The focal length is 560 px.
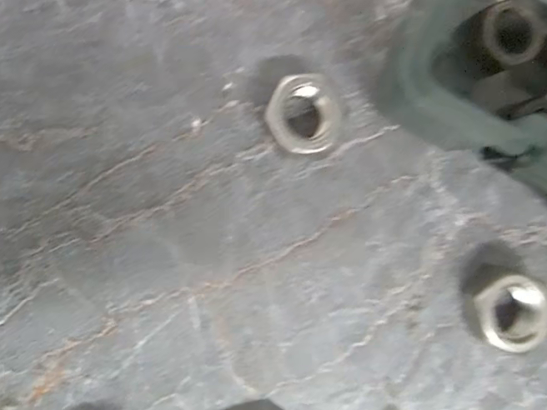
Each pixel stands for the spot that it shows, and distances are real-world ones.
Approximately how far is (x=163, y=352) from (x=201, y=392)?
0.017 metres

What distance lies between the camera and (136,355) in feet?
0.583

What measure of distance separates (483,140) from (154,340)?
0.366 feet

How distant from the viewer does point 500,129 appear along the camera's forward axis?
0.476 ft

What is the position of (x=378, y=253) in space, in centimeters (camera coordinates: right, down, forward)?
(3.5, 1.4, 19.1)

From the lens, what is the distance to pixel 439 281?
0.194 meters

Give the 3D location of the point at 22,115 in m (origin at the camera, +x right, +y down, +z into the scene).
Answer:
(-0.079, -0.027, 0.171)

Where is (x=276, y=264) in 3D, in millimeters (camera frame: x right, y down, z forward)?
(1, 17, 185)

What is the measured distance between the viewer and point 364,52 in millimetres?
190

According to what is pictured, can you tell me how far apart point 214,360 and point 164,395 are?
0.018 metres

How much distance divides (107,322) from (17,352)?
0.091 ft

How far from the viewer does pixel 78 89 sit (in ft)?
0.571

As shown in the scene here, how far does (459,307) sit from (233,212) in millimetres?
82

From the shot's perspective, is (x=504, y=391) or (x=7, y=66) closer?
(x=7, y=66)

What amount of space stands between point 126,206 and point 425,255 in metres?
0.100

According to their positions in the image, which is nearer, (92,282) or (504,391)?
(92,282)

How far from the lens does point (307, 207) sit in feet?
0.612

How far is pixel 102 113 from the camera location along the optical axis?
17.5 cm

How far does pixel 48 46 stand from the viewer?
17.2cm

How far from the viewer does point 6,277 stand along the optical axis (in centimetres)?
17.1
